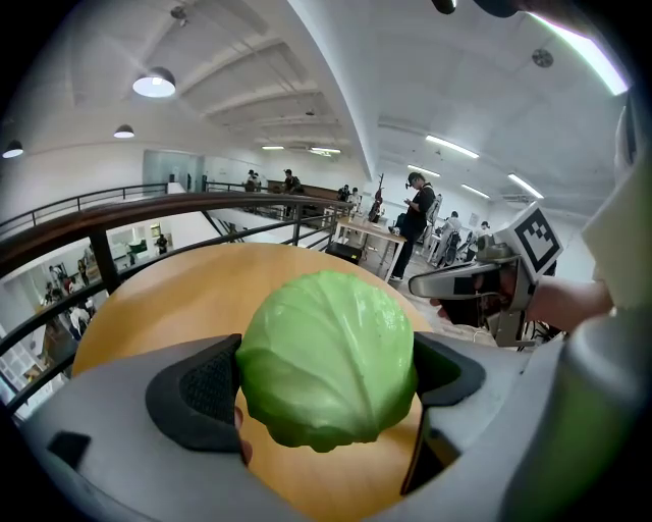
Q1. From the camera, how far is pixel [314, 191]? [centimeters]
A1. 598.0

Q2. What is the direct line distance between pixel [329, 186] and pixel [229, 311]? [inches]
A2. 263.8

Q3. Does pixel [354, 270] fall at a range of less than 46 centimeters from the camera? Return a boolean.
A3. false

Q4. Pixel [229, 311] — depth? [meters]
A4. 0.333

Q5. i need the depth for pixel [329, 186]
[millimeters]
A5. 6143

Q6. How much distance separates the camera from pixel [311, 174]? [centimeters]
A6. 614.7

